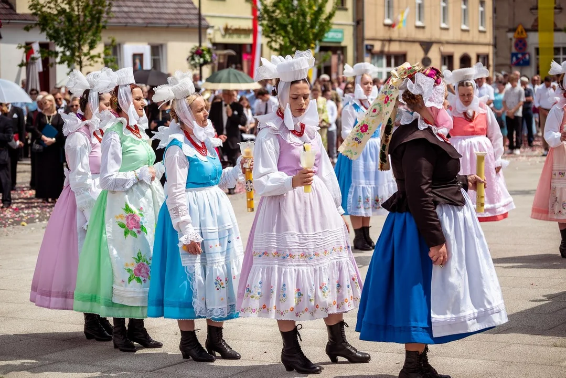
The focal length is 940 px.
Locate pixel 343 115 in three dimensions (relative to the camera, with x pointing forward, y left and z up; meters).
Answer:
(10.74, -0.70, 0.85)

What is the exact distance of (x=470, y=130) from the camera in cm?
947

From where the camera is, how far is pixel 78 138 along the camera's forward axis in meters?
7.07

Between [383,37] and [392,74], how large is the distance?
38.8m

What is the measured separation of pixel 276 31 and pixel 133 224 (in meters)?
25.8

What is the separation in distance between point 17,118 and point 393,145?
13.5 m

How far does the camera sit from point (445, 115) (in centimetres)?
550

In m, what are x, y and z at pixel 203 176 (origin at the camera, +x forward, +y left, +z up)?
(6.29, 0.53, 0.09)

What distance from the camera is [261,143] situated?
5902 millimetres

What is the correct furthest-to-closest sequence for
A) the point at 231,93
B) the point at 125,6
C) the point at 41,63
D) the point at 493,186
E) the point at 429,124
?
the point at 125,6 > the point at 41,63 > the point at 231,93 > the point at 493,186 > the point at 429,124

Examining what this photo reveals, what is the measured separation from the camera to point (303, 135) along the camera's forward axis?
6.02 m

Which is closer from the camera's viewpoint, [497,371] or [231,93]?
[497,371]

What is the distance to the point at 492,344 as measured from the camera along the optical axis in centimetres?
639

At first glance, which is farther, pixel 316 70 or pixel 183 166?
pixel 316 70

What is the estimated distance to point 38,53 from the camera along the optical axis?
2452 centimetres

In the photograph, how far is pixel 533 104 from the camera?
2633 centimetres

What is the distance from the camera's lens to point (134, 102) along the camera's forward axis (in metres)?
6.78

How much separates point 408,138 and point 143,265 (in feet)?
7.67

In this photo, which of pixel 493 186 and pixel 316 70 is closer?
pixel 493 186

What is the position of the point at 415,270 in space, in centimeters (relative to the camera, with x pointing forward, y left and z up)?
(526, -75, -46)

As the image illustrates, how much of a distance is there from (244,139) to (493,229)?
6774 millimetres

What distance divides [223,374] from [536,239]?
19.9 feet

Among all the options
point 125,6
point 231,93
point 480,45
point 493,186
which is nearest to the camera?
point 493,186
